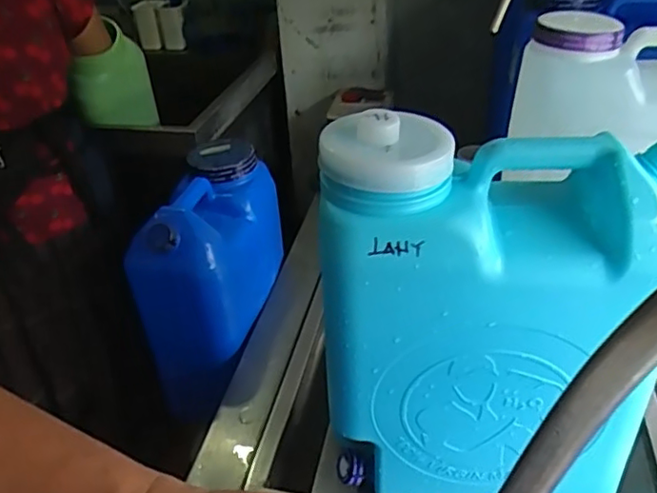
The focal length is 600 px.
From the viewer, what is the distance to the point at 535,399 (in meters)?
0.57

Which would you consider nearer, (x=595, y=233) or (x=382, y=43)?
(x=595, y=233)

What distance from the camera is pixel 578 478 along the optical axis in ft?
2.11

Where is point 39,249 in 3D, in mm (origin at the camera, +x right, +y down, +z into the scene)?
(-485, 5, 986)

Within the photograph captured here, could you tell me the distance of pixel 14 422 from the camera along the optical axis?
0.32 metres

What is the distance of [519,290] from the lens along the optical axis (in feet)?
1.67

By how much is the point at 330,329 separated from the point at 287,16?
3.093 ft

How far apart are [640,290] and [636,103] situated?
0.40 metres

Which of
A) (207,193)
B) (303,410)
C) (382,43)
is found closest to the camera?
(303,410)

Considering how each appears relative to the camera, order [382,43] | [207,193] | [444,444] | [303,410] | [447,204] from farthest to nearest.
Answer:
[382,43]
[207,193]
[303,410]
[444,444]
[447,204]

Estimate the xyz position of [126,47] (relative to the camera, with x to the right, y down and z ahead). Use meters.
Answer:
(-0.381, -0.376, 1.106)

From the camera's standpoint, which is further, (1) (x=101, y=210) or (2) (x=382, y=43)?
(2) (x=382, y=43)

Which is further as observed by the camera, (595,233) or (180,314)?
(180,314)

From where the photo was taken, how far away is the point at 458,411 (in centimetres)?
59.1

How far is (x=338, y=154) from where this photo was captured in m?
0.53

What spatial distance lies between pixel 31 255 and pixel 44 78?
0.29 m

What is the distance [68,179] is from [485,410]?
783 mm

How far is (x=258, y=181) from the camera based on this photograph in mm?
1032

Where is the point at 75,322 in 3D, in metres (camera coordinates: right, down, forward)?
(-0.441, 0.132, 1.029)

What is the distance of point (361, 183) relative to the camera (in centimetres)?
49.7

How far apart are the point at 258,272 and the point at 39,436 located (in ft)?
2.27

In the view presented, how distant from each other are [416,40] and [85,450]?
1.48 m

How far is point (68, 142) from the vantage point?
0.99 metres
